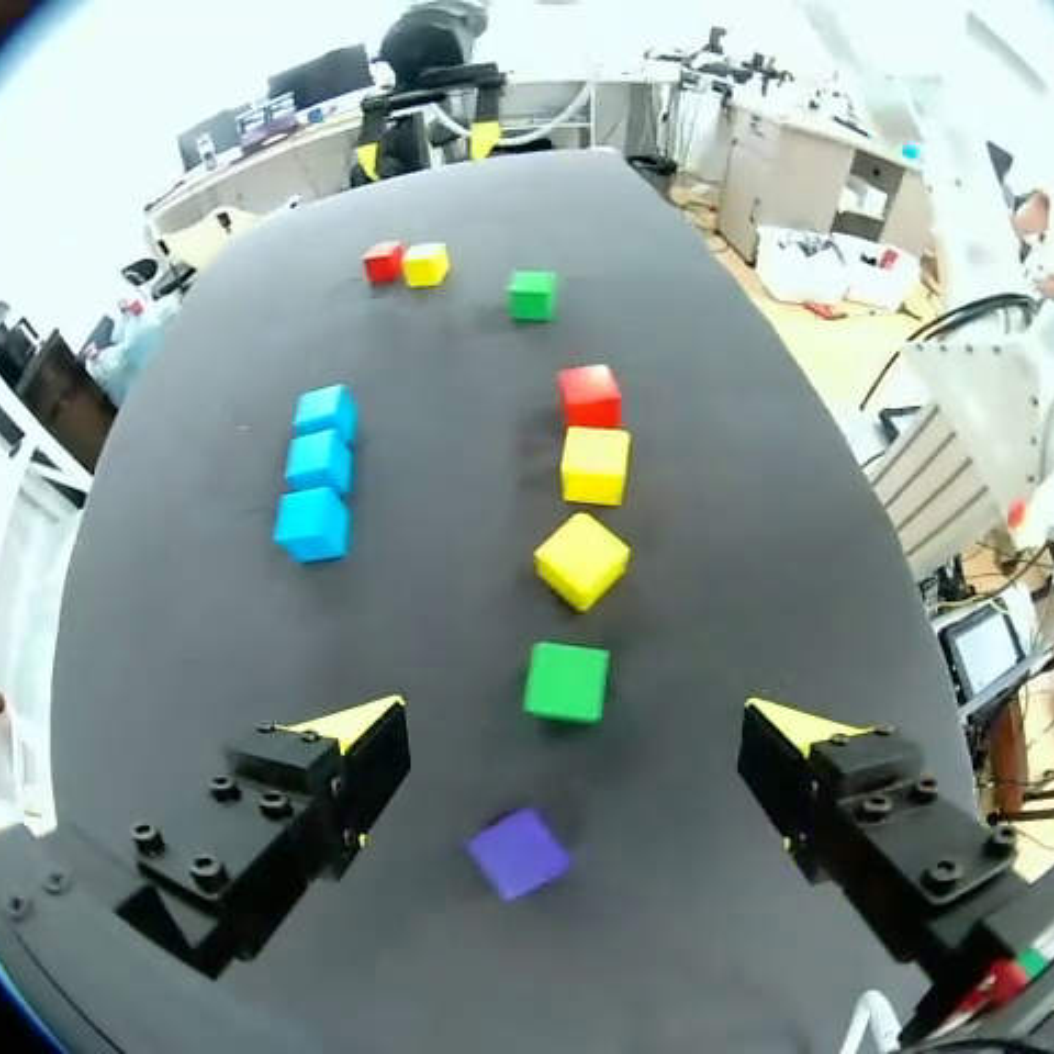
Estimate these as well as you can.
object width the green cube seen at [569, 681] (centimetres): 3.5
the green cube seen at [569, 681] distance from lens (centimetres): 18.6
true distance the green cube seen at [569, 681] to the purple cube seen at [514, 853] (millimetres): 77
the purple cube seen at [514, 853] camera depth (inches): 6.0
